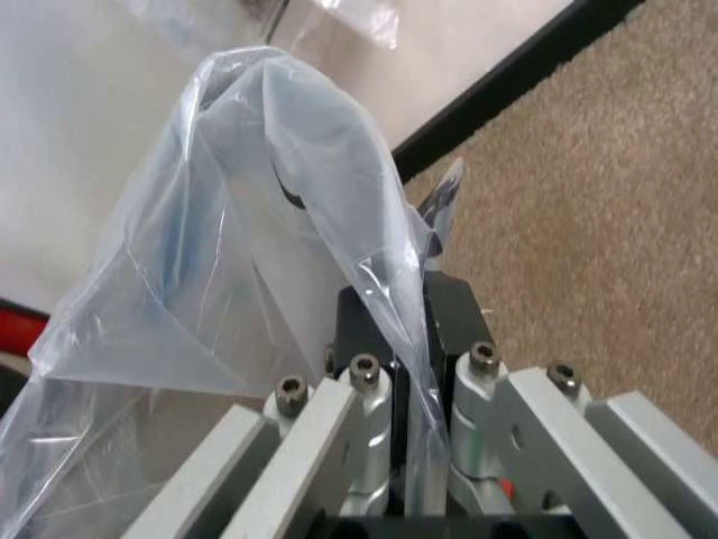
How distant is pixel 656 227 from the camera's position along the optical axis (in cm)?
32.6

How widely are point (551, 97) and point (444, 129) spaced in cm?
12.5

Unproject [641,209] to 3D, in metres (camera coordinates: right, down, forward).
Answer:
(0.268, -0.044, 0.338)

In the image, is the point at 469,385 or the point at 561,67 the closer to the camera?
the point at 469,385

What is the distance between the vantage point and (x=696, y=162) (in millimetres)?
319

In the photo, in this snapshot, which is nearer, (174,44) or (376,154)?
(376,154)

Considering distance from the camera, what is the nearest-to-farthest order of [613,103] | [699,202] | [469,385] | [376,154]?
1. [469,385]
2. [376,154]
3. [699,202]
4. [613,103]

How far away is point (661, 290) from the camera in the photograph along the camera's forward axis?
31.2 centimetres

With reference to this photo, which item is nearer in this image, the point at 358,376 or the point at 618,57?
the point at 358,376

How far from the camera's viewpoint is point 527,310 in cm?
38.3

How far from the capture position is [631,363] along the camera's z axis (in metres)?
0.313

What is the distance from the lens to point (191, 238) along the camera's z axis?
15.7 centimetres

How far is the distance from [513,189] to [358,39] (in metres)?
0.219

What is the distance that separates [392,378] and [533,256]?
353mm

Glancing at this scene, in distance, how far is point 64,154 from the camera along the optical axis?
478mm

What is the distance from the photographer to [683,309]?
29.9 centimetres

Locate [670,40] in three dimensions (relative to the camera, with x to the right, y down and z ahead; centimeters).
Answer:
(30.9, -17.0, 35.4)

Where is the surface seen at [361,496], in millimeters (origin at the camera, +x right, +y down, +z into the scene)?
(2, 42, 91)

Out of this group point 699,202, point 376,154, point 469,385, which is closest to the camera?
point 469,385

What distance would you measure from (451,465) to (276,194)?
97mm

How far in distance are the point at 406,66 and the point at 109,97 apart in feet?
1.150

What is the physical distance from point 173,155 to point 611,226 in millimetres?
382

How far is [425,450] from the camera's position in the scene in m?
0.095
